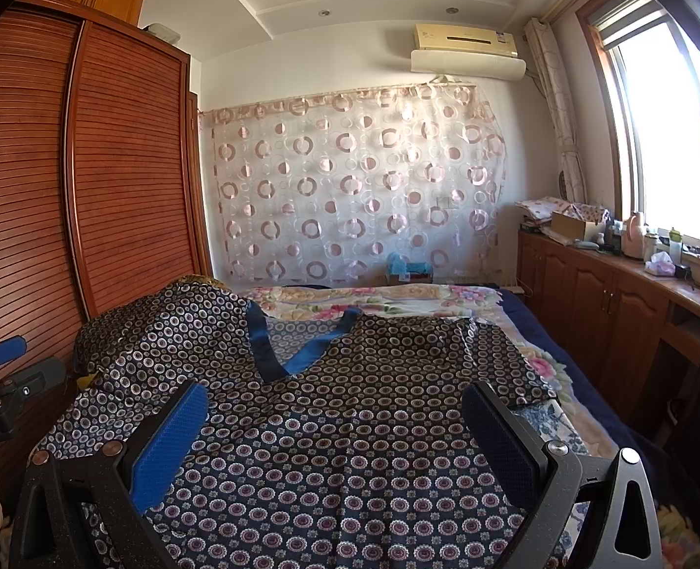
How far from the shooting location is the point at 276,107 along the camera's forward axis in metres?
2.056

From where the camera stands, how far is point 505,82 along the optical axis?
1.821 meters

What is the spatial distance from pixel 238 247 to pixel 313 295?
115.9 centimetres

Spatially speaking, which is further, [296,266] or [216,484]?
[296,266]

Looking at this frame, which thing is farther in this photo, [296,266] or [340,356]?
[296,266]

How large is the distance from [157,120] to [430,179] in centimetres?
178.1

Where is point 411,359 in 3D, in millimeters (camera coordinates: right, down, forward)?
(86, 103, 411)

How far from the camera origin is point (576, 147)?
1568mm

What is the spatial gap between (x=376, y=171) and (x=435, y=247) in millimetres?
703

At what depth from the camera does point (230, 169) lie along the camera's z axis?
2.190 metres

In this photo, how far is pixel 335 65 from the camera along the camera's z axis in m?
1.949

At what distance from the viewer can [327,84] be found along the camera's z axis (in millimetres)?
1997

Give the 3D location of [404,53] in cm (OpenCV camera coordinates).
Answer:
(44.8, -179.3, 186.6)

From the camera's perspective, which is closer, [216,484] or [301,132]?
[216,484]

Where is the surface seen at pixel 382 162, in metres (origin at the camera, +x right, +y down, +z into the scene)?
(0.243, -0.884, 2.102)

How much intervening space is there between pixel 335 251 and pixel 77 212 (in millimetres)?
1787

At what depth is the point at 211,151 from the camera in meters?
2.160

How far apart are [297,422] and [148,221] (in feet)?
3.761

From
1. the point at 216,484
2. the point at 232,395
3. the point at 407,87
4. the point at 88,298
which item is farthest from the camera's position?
the point at 407,87

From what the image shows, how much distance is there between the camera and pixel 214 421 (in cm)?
31.0

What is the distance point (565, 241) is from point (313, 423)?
1.842 metres

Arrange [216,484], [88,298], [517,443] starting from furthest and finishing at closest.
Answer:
1. [88,298]
2. [216,484]
3. [517,443]

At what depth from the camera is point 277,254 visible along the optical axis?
2.330 metres
